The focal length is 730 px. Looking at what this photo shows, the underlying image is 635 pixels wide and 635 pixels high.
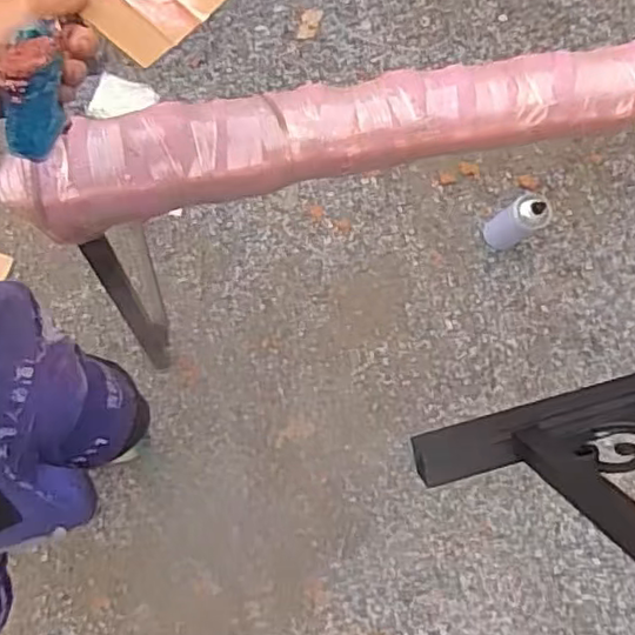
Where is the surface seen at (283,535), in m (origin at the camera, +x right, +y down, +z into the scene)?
(-0.061, 0.378, 1.306)

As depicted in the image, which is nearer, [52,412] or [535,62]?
[52,412]

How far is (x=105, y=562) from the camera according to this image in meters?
1.26

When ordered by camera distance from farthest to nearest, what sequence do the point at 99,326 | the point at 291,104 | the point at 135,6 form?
the point at 99,326 > the point at 291,104 > the point at 135,6

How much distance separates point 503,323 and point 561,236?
8.05 inches

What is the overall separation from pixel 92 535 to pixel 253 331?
0.45 metres

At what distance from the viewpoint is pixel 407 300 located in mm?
1354

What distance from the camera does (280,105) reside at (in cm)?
75.9

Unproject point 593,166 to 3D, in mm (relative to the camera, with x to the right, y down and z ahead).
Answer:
(532, -295, 1437)

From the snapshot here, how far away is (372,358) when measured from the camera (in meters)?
1.33

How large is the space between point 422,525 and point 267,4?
1005 mm

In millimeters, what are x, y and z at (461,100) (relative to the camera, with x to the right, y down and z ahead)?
(157, -238, 792)

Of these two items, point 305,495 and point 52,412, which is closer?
point 52,412

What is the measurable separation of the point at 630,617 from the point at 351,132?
1.03m

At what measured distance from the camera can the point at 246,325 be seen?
1322 millimetres

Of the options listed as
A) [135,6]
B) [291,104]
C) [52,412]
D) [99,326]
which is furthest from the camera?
[99,326]

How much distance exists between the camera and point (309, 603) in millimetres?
1297

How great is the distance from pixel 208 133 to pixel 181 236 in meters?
0.58

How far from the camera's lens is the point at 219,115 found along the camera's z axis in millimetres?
758

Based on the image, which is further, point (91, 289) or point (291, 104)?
point (91, 289)

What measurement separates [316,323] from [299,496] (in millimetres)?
305

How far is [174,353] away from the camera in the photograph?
1.31 m

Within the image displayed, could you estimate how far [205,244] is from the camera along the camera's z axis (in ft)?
4.34
